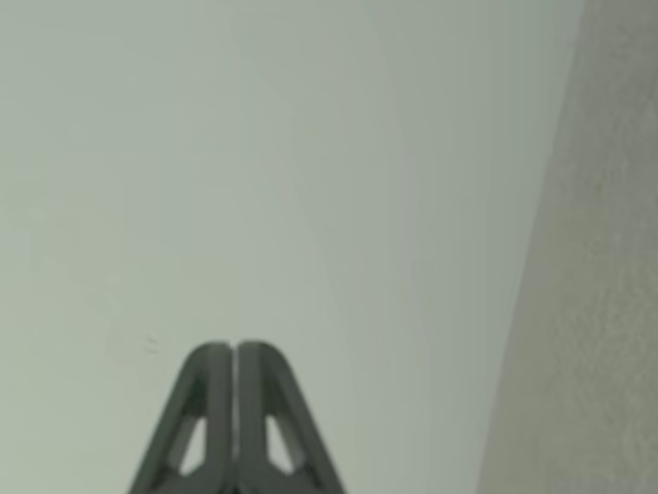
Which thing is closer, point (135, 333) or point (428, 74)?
point (428, 74)

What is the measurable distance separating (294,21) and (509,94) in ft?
0.543

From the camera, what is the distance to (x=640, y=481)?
10.88 inches

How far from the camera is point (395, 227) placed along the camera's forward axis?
0.669 meters

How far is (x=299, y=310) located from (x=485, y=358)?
0.172 meters

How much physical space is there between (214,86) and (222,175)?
7.0 centimetres

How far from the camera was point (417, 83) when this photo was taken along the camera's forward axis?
24.17 inches

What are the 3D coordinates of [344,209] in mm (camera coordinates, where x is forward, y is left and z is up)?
(656, -10, 30)

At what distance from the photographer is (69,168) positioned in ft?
2.033

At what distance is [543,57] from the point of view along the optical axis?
61.5 cm

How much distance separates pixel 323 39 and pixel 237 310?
0.764 feet

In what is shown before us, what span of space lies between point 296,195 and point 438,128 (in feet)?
0.384

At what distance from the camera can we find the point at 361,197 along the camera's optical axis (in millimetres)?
653

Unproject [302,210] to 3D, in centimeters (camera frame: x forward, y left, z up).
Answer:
(65.4, 2.3, 2.9)

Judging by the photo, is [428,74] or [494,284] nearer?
[428,74]

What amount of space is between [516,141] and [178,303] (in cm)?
29.6

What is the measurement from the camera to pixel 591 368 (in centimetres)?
32.2

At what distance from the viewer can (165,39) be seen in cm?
58.3

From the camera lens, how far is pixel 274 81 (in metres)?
0.604

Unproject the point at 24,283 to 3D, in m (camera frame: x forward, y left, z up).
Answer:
(0.662, 0.256, -0.028)
